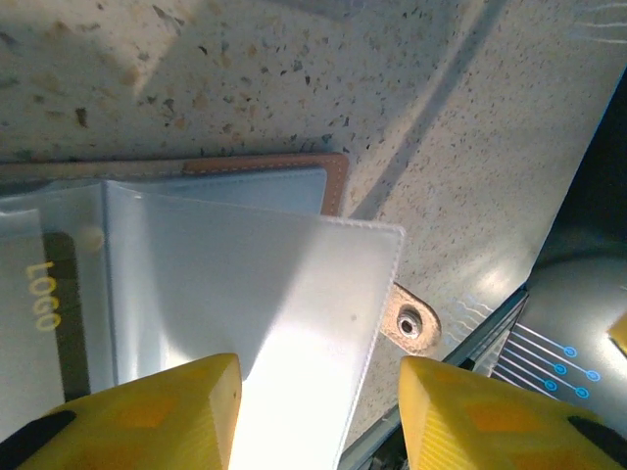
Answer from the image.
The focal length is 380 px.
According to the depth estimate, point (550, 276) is 58.1 cm from the camera.
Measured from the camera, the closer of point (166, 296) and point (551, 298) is point (166, 296).
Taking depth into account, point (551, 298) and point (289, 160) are 61.8 cm apart.
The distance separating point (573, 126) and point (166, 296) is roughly 41.9 cm.
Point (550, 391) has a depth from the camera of 61.4 cm.
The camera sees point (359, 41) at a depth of 11.6 cm.
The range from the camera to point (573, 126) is 36.9 cm.
